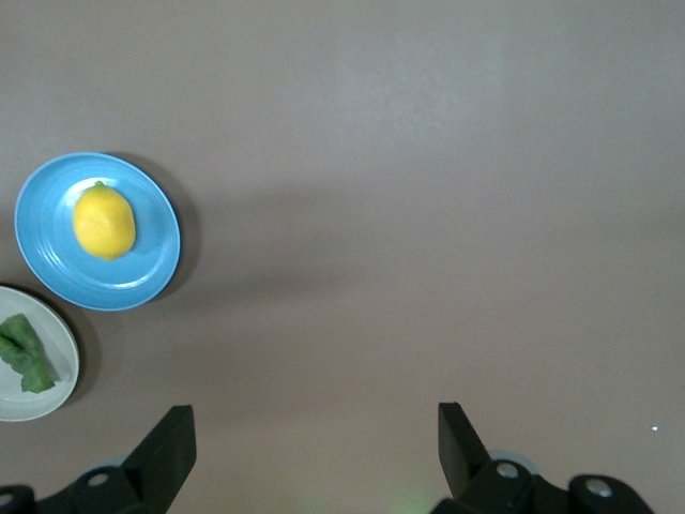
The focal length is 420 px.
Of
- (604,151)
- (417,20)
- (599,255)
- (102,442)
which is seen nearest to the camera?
(417,20)

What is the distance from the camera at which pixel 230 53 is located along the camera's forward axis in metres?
0.476

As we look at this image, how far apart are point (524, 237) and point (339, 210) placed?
0.244m

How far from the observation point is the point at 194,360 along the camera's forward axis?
1.877ft

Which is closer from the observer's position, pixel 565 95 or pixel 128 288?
pixel 565 95

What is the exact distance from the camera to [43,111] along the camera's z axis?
0.487 metres

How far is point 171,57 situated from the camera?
0.476 m

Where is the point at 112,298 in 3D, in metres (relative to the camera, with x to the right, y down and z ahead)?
(-0.298, 0.051, 0.529)

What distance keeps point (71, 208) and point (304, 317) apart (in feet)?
1.061

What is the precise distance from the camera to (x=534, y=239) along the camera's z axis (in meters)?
0.540

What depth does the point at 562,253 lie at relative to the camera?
21.50 inches

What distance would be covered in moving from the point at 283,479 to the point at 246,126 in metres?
0.511

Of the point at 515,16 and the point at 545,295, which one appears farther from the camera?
the point at 545,295

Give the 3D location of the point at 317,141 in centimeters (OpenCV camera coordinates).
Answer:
(-3.3, -14.2, 50.3)

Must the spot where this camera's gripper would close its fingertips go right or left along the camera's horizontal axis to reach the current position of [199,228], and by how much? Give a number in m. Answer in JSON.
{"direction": "left", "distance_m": 0.174}

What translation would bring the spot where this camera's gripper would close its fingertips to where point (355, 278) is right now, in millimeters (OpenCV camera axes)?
(25, -33, 384)

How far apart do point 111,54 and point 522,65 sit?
480 mm

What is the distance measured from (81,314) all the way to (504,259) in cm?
56.9

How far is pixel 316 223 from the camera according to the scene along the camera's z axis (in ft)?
1.733

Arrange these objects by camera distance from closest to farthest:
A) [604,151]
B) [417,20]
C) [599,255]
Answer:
1. [417,20]
2. [604,151]
3. [599,255]

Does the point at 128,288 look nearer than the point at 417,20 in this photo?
No

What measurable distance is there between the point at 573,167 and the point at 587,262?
0.426 feet

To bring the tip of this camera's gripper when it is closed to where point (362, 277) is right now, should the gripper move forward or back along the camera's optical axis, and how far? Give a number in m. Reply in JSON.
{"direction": "forward", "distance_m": 0.384}

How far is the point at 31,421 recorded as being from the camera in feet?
1.934

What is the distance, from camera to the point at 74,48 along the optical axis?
471 millimetres

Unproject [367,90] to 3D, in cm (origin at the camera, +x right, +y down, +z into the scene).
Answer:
(2.7, -20.0, 49.0)

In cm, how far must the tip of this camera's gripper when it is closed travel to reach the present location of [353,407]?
46.0
